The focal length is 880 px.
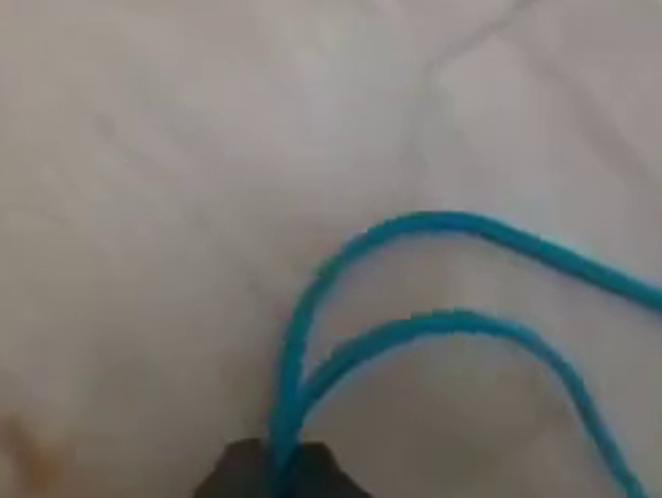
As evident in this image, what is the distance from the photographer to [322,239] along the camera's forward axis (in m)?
0.103

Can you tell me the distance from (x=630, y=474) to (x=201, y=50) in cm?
6.8

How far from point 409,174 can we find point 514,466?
0.115 feet

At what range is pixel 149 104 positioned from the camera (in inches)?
4.07

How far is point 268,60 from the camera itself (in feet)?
0.340

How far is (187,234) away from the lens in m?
0.103

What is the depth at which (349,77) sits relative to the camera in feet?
0.339

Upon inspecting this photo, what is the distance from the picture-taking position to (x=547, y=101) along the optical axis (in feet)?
0.338

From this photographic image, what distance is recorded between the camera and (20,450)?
10.2 cm

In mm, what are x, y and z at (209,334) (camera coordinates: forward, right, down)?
(102, -15, 10)

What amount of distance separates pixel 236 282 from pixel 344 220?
1.4 cm

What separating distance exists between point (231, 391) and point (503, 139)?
0.042 meters

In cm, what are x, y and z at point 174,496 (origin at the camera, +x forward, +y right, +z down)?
(10.1, -1.9, 3.0)

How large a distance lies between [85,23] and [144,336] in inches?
1.49

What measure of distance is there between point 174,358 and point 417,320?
2.9 centimetres

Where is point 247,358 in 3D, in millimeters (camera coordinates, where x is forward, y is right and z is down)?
(102, -10, 13)

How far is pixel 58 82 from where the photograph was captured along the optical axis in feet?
0.340

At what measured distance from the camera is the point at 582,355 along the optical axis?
102 millimetres
